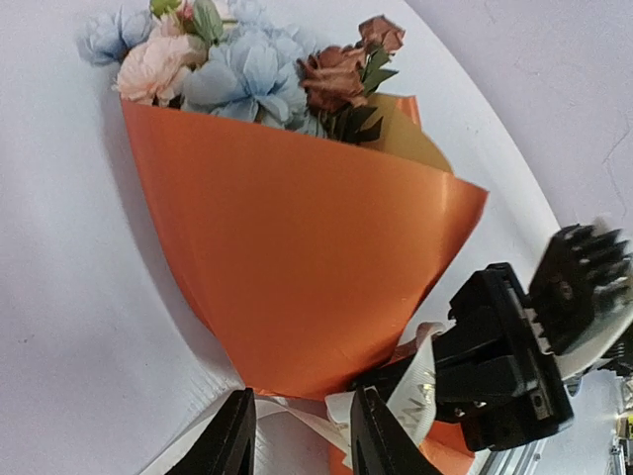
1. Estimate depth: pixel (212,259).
14.4 centimeters
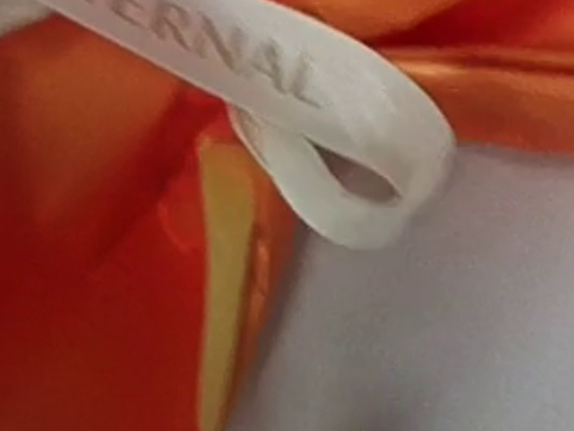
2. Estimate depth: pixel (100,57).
13.7 centimeters
